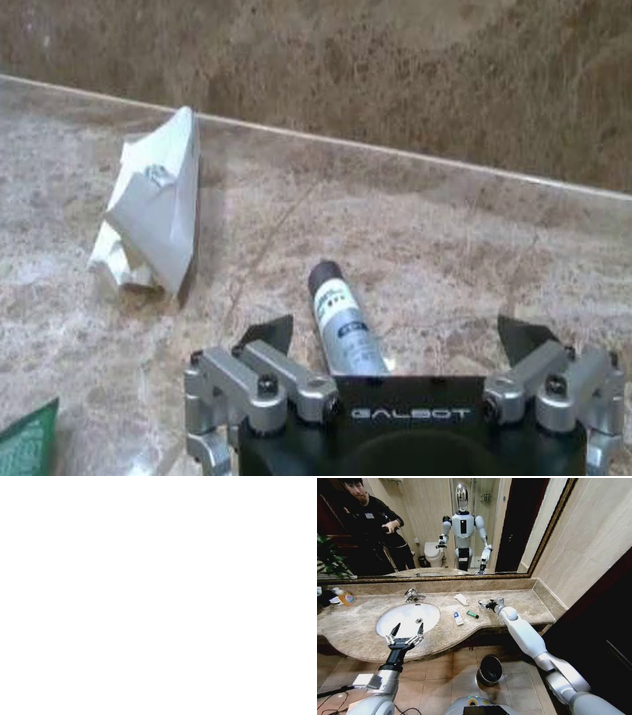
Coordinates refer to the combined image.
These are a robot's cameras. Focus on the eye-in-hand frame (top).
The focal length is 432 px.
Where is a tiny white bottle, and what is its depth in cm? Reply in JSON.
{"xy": [341, 325], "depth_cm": 21.8}
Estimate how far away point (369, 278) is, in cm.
26.9
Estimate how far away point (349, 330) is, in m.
0.21
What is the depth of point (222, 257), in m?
0.29
